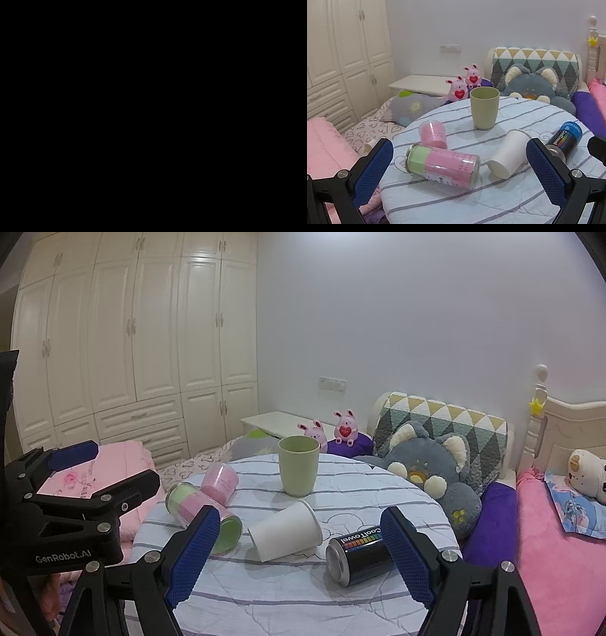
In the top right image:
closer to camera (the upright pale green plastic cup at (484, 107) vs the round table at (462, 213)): round table
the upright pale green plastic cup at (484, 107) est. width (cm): 7.4
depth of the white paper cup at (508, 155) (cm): 26.9
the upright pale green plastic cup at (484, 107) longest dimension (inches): 4.8
